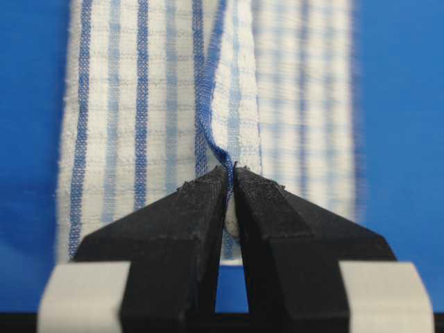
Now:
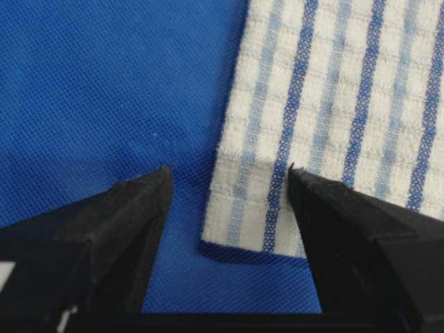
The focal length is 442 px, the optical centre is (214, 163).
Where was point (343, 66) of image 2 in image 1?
[121, 97]
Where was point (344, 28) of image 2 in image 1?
[116, 67]
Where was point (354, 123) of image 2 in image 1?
[136, 139]
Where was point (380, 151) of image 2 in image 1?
[164, 157]
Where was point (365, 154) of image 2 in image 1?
[152, 162]
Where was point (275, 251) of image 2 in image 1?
hidden
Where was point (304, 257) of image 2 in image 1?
hidden
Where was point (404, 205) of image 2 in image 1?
hidden
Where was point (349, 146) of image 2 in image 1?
[137, 158]
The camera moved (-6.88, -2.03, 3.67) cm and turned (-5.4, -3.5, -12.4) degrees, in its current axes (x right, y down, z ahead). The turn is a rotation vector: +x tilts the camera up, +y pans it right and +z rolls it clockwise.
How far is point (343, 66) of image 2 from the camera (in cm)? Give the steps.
Match in image 1: (121, 97)
Lens distortion: small
With the camera's turn undone = (121, 97) rotated by (5.4, 3.5, 12.4) degrees = (168, 39)
Parallax in x = 168 - 343 = -175 px
Pixels from centre = 168 - 214 = -46 px
Depth = (focal length * move right - pixels from centre * move ahead) / parallax = (442 * (-6.88) - (-46) * 3.67) / (-175) = (-3040.96 - (-168.82)) / (-175) = -2872.14 / (-175) = 16.4 cm
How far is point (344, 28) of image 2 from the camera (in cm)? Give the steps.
Match in image 1: (116, 67)
Lens distortion: small
With the camera's turn undone = (116, 67) rotated by (5.4, 3.5, 12.4) degrees = (169, 7)
Parallax in x = 169 - 344 = -175 px
Pixels from centre = 169 - 214 = -45 px
Depth = (focal length * move right - pixels from centre * move ahead) / parallax = (442 * (-6.88) - (-45) * 3.67) / (-175) = (-3040.96 - (-165.15)) / (-175) = -2875.81 / (-175) = 16.4 cm
